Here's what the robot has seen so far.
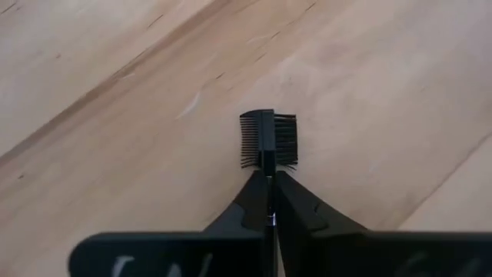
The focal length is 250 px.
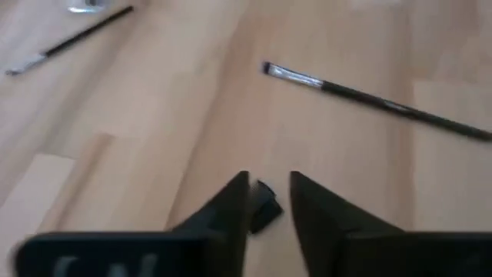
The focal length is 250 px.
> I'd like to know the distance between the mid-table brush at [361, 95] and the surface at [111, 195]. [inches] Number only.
7.6
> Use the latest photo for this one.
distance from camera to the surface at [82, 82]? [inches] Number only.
9.3
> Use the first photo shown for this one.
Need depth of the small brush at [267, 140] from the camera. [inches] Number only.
4.2
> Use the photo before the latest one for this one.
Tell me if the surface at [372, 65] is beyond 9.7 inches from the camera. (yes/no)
No
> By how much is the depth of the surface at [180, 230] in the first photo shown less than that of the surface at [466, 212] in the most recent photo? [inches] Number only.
1.2
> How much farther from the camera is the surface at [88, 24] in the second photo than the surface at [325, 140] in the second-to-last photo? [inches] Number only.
6.3
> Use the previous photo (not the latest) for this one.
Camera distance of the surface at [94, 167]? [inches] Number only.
4.2
